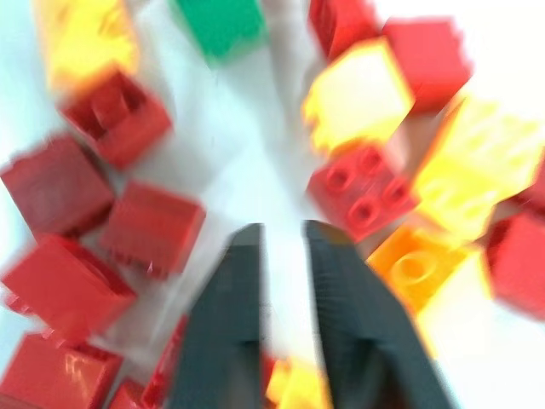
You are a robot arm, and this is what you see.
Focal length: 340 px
the green block located at (219, 25) observed depth:
14.3 centimeters
viewer distance to the spot at (100, 302):
11.3 centimeters
the spot at (111, 279) camera distance:
12.4 centimeters
camera range to the spot at (179, 308):
13.3 centimeters
depth reading for the spot at (521, 160):
11.9 centimeters
the spot at (391, 31) distance from lens:
13.6 centimeters
depth to the spot at (104, 94):
13.5 centimeters
